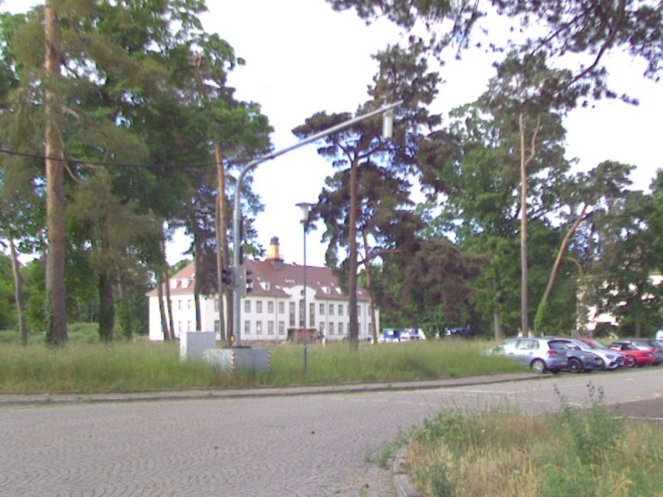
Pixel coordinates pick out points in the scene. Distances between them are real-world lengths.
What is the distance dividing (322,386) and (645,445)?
1621cm

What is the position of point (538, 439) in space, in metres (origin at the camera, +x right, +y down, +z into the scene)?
(2.51, 2.23, 9.04)

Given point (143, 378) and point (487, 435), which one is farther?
point (143, 378)

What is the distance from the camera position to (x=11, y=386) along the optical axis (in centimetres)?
2041

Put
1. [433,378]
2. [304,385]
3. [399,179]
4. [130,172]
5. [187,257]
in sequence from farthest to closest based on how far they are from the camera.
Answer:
[187,257] → [399,179] → [130,172] → [433,378] → [304,385]

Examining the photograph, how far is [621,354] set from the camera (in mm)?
36443

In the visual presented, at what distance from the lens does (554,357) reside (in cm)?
3058

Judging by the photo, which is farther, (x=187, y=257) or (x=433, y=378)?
(x=187, y=257)

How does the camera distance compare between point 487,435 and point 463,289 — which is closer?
point 487,435

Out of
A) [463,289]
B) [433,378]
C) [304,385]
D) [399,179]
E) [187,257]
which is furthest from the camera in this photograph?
[187,257]

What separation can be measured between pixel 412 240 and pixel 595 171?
165 ft

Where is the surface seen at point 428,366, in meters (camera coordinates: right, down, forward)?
(3.36, 3.93, 25.91)

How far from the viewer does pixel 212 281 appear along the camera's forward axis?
250 feet

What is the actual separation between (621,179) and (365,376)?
60.9 metres

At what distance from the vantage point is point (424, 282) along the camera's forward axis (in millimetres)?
33159

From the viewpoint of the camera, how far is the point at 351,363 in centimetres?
2440

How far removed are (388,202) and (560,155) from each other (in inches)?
1120

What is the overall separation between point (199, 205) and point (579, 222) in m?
39.2

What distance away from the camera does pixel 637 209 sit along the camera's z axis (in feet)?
248

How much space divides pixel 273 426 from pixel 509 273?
228 ft

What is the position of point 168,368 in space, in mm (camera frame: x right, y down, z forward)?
(-4679, 3385, 22052)

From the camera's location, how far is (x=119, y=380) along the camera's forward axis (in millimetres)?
21031

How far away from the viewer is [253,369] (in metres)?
22.2
